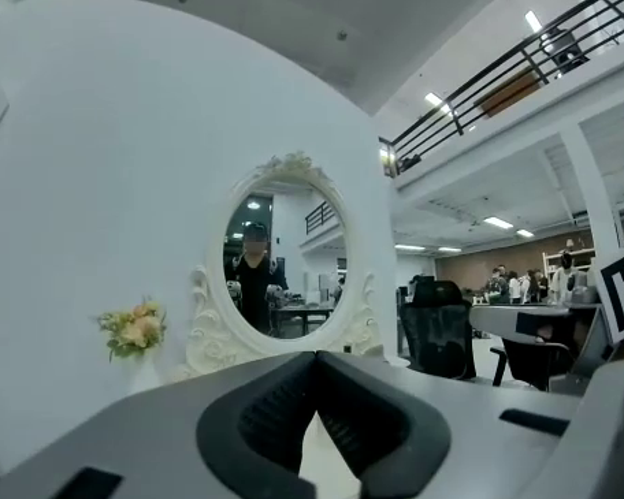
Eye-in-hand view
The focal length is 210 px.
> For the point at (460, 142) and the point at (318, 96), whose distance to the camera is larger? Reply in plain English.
Probably the point at (460, 142).
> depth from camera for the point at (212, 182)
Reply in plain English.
About 0.801 metres.
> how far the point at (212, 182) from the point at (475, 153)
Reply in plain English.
Roughly 3.637 metres in a straight line.
